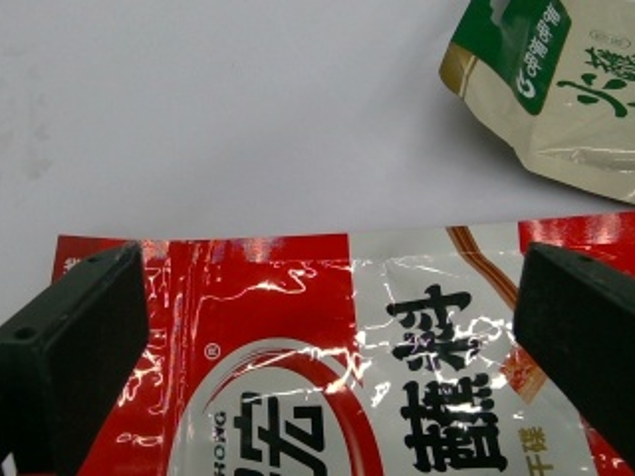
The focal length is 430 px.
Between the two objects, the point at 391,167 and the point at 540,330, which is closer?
the point at 540,330

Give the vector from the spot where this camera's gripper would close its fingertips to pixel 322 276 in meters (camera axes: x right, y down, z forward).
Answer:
(0.001, 0.006, 0.039)

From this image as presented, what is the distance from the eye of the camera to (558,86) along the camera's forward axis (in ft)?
0.627

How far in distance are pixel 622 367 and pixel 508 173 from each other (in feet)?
0.396

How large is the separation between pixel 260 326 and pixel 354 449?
4.8cm

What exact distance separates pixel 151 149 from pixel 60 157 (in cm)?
4.5

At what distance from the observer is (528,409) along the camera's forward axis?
0.126 meters

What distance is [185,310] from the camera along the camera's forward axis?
0.484ft

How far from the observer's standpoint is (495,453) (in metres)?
0.125

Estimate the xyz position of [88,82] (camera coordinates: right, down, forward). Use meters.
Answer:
(-0.120, -0.082, 0.216)

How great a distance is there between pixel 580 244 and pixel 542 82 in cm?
8.2

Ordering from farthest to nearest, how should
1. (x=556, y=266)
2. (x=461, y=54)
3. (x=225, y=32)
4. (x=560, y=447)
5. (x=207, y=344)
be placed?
(x=225, y=32) > (x=461, y=54) > (x=207, y=344) > (x=560, y=447) > (x=556, y=266)

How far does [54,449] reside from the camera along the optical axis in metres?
0.060

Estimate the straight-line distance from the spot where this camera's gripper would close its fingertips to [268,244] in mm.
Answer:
47

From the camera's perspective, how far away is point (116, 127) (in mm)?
201

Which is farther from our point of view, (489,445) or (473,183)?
(473,183)

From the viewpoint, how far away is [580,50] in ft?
0.664

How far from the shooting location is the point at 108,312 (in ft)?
0.244

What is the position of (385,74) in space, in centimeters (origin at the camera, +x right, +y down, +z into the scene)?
(3.2, -7.8, 20.9)

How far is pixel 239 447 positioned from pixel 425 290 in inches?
3.06

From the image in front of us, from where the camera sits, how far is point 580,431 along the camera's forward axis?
0.121 m

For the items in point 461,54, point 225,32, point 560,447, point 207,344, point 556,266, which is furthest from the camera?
point 225,32

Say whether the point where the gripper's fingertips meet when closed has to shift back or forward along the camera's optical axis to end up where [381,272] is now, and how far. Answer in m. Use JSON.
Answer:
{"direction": "forward", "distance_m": 0.039}

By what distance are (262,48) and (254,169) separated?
3.05 inches

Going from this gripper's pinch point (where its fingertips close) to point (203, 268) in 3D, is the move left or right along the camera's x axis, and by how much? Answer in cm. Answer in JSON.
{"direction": "left", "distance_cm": 4.2}

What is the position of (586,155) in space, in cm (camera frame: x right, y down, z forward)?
(10.1, -3.1, 17.1)

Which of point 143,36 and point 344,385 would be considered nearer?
point 344,385
